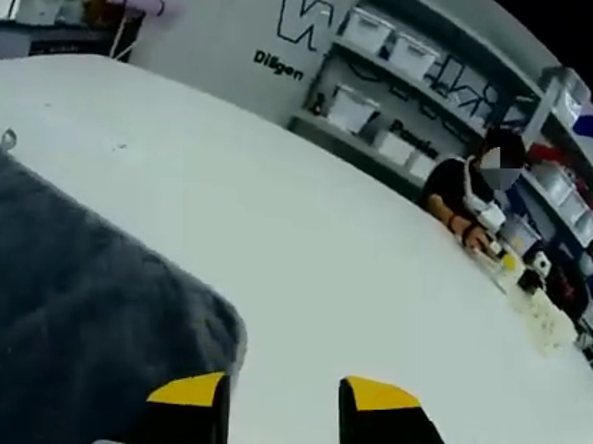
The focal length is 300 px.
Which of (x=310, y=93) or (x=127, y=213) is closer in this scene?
(x=127, y=213)

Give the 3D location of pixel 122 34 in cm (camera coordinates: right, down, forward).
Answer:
(-147.3, -167.4, 193.3)

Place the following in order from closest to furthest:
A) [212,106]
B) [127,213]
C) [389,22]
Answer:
1. [127,213]
2. [212,106]
3. [389,22]

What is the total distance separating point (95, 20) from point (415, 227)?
2985 millimetres

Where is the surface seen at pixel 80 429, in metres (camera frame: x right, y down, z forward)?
(-0.104, 0.100, 0.092)

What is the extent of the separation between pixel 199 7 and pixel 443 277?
2744 mm

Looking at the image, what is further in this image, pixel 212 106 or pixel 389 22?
pixel 389 22

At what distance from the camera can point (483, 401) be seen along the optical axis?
25.8 centimetres

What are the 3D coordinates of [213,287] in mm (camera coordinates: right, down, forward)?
(-66, 52, 232)

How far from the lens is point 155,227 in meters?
0.257

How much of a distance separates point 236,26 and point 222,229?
256.6 cm

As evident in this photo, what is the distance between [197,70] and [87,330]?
273.4cm

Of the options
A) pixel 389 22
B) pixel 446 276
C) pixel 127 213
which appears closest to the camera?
pixel 127 213

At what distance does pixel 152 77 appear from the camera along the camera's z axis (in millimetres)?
788

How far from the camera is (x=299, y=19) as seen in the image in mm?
2124

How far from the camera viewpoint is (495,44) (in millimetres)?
1905

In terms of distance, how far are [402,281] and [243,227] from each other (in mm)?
235

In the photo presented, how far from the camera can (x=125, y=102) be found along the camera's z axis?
0.503 metres

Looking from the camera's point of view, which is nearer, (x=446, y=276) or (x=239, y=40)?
(x=446, y=276)

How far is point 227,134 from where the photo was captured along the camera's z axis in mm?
584

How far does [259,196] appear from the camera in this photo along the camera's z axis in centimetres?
41.3

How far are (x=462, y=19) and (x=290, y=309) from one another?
285.8 cm

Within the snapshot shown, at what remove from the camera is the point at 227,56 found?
230.3 cm
